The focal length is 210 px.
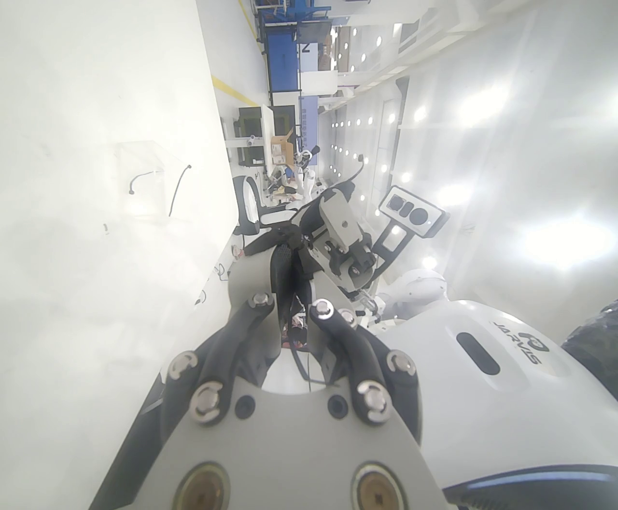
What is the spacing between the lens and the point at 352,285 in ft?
0.704

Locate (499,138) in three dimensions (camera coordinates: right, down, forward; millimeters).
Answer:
(3149, -1776, 3346)

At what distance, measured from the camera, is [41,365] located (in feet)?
0.576

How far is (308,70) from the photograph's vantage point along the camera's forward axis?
196.14 inches

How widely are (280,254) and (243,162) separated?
9.820 ft

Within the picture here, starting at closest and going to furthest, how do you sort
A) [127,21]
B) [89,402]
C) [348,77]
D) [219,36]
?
1. [89,402]
2. [127,21]
3. [219,36]
4. [348,77]

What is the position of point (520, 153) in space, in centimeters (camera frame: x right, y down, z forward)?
(325.3, -145.4, 313.5)

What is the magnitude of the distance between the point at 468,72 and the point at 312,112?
3.205 meters

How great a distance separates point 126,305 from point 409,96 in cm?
634.2

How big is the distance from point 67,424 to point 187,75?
22.70 inches

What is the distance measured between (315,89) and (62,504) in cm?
663.7

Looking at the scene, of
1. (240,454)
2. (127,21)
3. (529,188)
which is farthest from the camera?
(529,188)

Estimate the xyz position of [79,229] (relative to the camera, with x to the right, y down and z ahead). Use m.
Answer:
(-0.214, -0.024, 0.211)

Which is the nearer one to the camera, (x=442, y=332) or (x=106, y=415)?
(x=106, y=415)

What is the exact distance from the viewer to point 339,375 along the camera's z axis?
7.5cm

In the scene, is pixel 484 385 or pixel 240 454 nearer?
pixel 240 454

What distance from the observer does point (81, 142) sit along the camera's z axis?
0.718 feet

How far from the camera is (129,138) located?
282 millimetres

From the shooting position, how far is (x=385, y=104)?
5436 millimetres

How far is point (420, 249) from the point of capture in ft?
15.846

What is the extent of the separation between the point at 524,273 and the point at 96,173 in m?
4.754

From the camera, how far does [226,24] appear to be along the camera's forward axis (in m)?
2.662

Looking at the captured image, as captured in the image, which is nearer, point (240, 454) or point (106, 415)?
point (240, 454)
